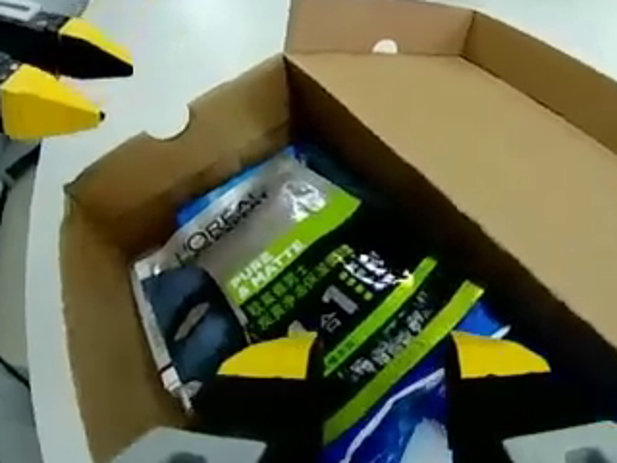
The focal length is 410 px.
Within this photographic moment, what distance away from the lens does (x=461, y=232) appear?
0.425 feet

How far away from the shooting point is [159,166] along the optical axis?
0.223 metres

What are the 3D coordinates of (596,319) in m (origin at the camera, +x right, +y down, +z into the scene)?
(0.076, 0.028, 0.089)

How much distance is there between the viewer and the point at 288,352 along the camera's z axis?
0.105 meters

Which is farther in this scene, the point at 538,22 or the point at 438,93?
the point at 538,22

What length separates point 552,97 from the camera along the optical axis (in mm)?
217

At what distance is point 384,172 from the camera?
0.545 feet

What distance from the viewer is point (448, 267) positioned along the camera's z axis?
5.68 inches

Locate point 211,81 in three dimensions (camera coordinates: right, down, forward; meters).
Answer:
(-0.107, -0.153, 0.402)

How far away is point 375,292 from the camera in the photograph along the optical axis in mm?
150

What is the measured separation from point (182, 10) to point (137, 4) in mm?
237

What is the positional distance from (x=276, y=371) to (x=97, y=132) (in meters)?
0.423

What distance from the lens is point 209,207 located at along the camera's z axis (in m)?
0.237

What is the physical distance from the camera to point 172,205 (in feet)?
0.790

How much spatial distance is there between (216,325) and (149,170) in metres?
0.098

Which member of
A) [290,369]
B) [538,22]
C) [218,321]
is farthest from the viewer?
[538,22]

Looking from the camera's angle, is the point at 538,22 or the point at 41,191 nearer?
the point at 538,22

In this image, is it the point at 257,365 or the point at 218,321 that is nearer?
the point at 257,365

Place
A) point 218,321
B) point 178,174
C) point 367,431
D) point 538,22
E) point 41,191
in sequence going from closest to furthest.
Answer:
point 367,431 → point 218,321 → point 178,174 → point 538,22 → point 41,191

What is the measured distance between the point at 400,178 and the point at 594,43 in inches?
11.67

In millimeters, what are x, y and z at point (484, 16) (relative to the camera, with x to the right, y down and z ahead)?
(127, -156, 246)

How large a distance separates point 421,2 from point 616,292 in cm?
22.1

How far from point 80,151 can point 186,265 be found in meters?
0.288
